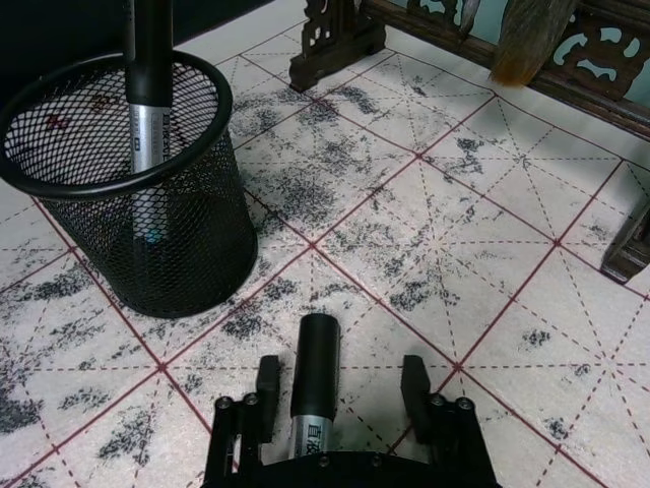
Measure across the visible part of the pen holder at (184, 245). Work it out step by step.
Actual size: about 12.1 cm
Opposite edges: (102, 58), (146, 314)
Size in the image = sqrt((146 - 102)^2 + (314 - 58)^2) = 260 px
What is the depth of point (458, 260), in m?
0.221
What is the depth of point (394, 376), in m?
0.185
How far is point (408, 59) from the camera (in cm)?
34.1
